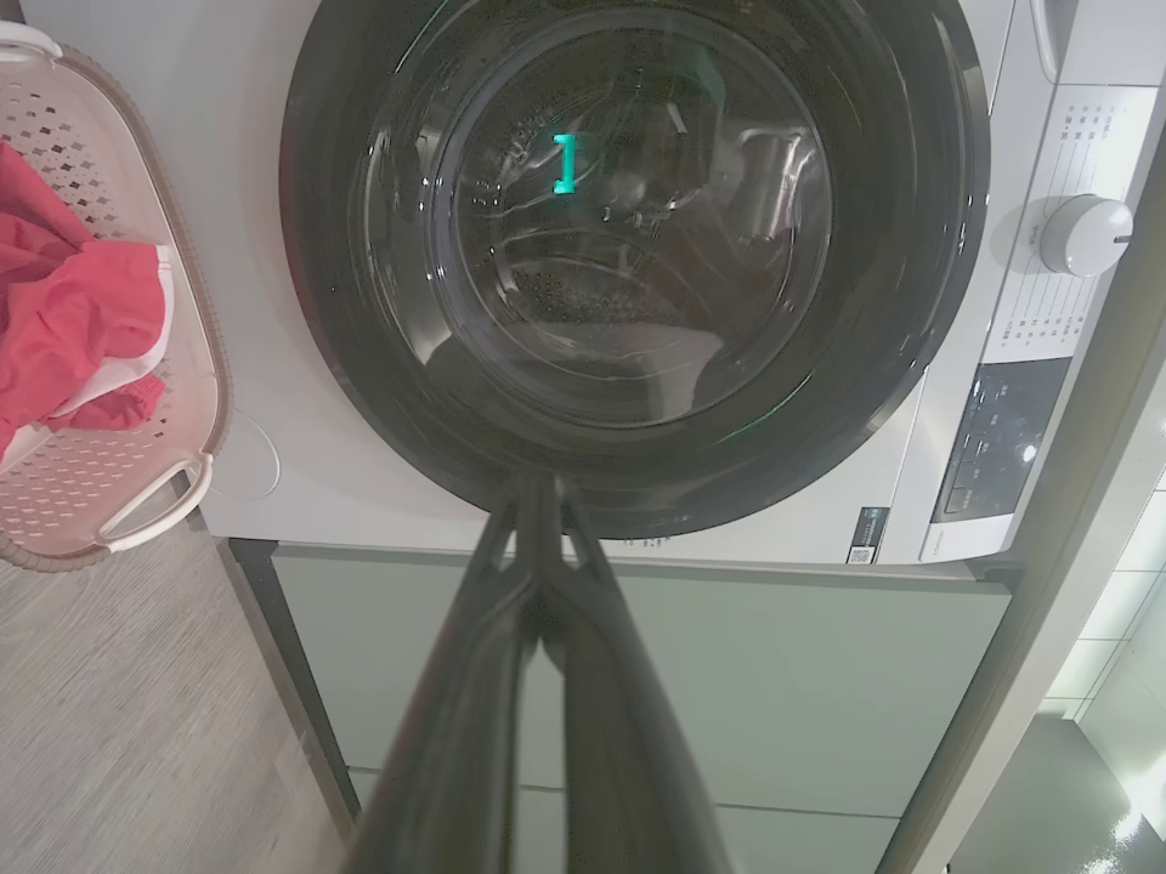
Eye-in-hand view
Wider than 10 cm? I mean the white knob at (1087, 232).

No

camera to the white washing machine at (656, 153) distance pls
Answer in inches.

17.9 in

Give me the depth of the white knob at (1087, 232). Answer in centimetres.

40.9 cm

